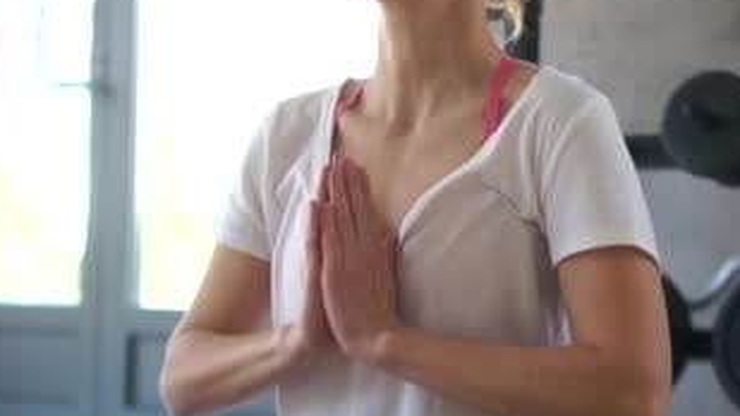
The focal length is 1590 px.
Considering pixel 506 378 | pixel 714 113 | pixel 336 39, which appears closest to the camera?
pixel 506 378

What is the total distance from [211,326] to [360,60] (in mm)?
2815

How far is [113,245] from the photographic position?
4503mm

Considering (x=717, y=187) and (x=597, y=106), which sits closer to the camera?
(x=597, y=106)

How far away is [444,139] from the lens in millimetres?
1213

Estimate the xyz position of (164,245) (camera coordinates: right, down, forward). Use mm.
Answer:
(-578, 104, 4453)

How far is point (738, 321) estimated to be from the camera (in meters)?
2.96

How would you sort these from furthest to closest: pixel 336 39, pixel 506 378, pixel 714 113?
pixel 336 39 > pixel 714 113 > pixel 506 378

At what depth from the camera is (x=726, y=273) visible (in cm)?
319

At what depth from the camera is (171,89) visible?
447cm

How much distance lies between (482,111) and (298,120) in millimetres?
175

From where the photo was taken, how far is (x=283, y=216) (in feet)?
4.18

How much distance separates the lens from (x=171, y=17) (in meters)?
4.49

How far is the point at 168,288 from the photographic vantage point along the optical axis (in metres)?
4.44

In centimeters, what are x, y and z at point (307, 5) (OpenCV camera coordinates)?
(-17, -54, 422)

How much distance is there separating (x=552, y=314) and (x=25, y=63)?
3724 millimetres

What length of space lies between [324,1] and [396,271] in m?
3.11

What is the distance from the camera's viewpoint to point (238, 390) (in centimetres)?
121

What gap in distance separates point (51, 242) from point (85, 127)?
0.37 metres

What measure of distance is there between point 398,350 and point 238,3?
3.38 m

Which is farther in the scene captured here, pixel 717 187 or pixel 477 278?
pixel 717 187

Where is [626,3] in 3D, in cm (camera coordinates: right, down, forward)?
(58, -47, 359)

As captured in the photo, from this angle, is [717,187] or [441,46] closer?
[441,46]
